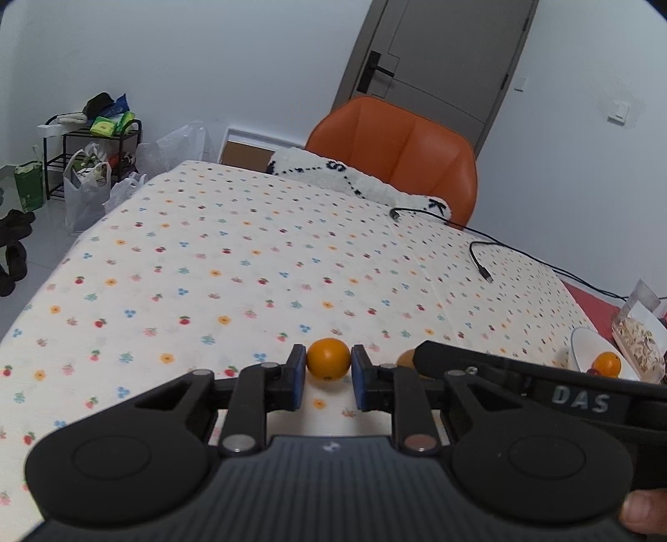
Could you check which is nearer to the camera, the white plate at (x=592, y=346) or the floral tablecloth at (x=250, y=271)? Looks like the floral tablecloth.
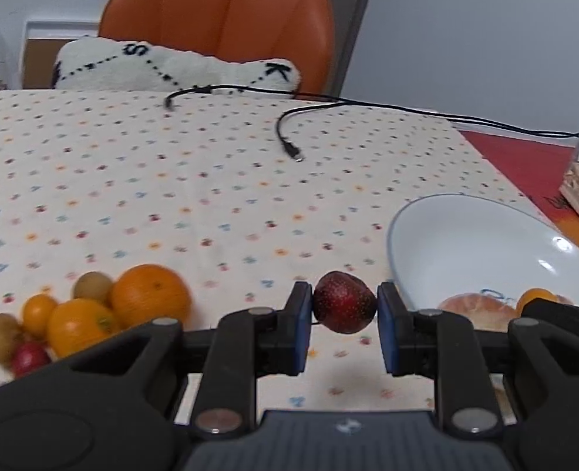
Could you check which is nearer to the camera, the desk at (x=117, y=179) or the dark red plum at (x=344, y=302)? Looks like the dark red plum.
